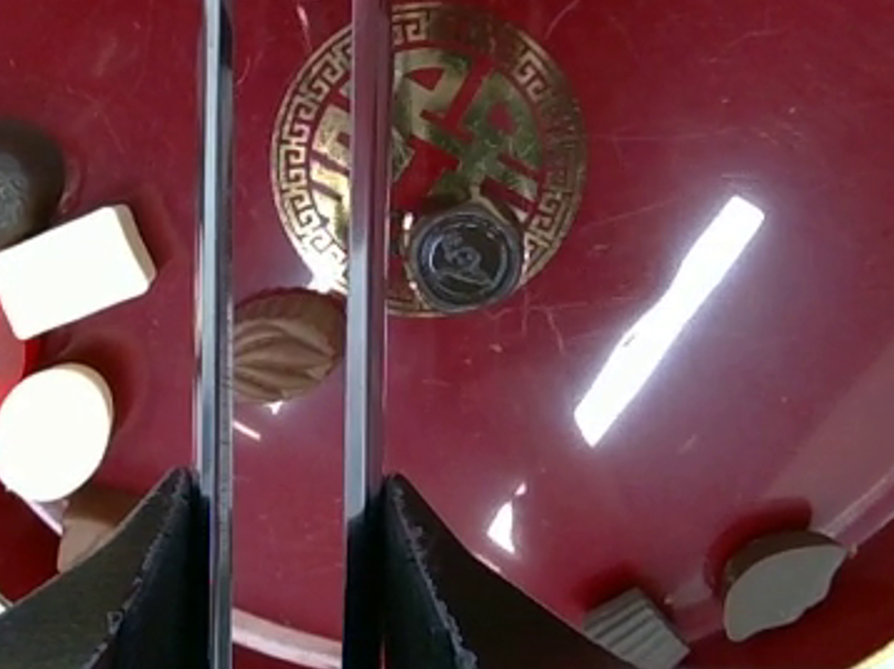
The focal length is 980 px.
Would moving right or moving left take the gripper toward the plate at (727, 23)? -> right
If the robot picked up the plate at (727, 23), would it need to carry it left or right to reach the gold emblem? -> left
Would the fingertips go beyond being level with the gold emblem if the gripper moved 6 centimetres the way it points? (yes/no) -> No
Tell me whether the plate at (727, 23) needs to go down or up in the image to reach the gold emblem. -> down
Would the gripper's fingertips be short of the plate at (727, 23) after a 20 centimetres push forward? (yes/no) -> No
